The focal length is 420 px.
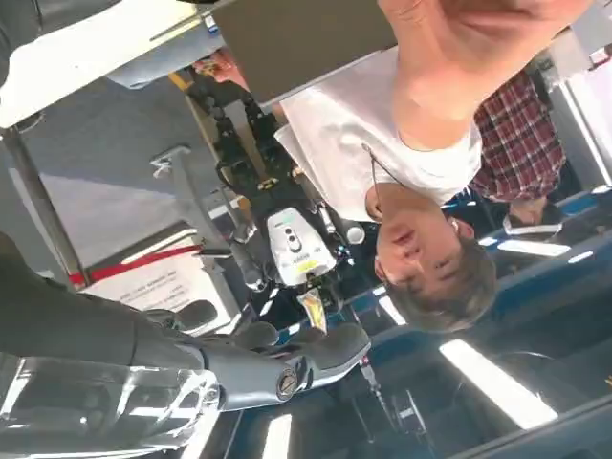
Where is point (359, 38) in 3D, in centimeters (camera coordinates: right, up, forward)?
(3.6, 13.4, 29.4)

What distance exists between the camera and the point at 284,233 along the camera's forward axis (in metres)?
2.13

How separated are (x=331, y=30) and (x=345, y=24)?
0.01m

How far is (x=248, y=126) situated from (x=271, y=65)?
2.22 metres

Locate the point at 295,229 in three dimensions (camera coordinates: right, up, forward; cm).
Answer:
(-6.2, 0.2, 212.4)

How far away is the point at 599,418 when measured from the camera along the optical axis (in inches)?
85.48

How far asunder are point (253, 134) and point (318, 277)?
35.95 inches

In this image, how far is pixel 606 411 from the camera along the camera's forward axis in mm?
2168

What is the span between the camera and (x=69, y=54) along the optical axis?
494mm

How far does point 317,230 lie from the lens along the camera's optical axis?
2.15 meters

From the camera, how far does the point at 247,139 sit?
2359 millimetres

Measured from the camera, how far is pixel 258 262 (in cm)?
233.2

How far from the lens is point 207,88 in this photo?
2.50m

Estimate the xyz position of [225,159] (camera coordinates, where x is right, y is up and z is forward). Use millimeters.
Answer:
(-449, 387, 2249)

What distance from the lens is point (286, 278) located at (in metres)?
2.17

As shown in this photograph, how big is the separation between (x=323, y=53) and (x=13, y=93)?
18.08 inches

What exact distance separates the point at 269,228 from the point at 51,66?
5.424ft
